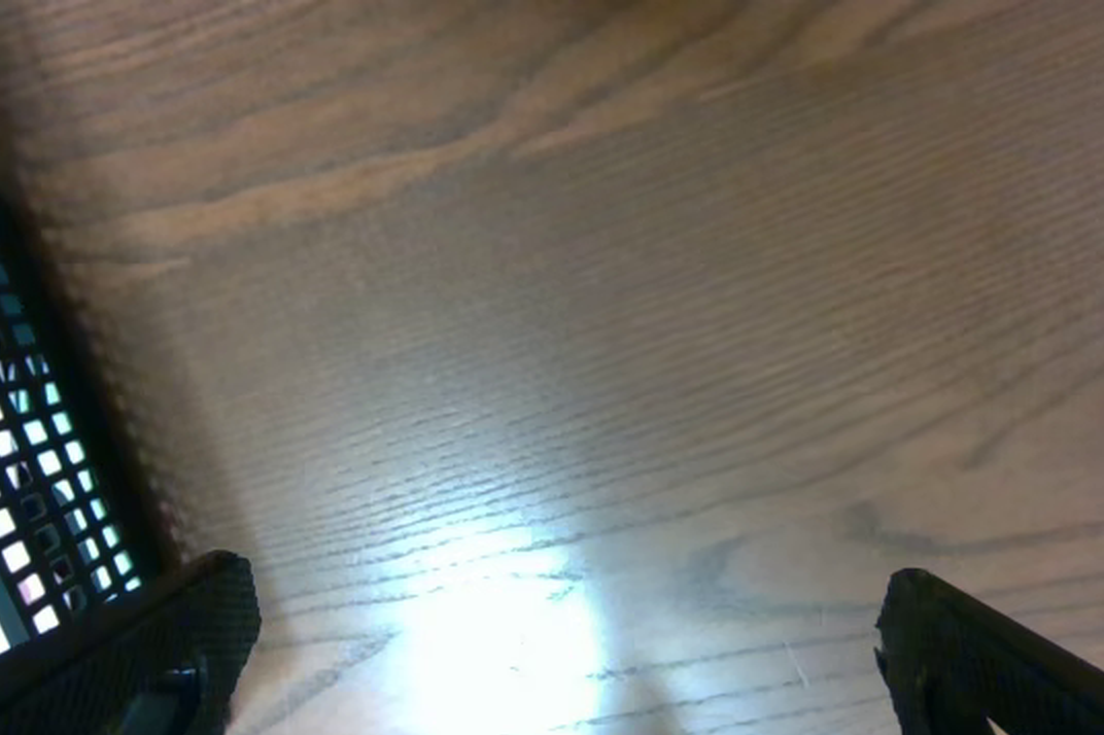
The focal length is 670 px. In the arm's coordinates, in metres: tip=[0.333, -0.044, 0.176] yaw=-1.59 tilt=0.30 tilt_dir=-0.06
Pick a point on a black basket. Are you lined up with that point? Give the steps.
Black basket: at (21, 466)
Where the gripper would land: (559, 391)
Gap right in the picture: about -0.190 m
Gap up in the picture: about -0.019 m
Picture right, in the arm's axes = (cos(yaw), sin(yaw)) = (cos(-1.59), sin(-1.59)) = (-0.019, -1.000)
Picture up, in the arm's axes = (-sin(yaw), cos(yaw)) = (1.000, -0.019)
Move = gap right * picture right + gap up * picture up = -0.190 * (-0.019, -1.000) + (-0.019) * (1.000, -0.019) = (-0.015, 0.190) m
New position = tip + move = (0.333, -0.044) + (-0.015, 0.190) = (0.318, 0.146) m
Distance to move = sqrt((-0.015)^2 + 0.190^2) = 0.191 m
Lined up (within 0.02 m)? 0.191 >= 0.02, so no
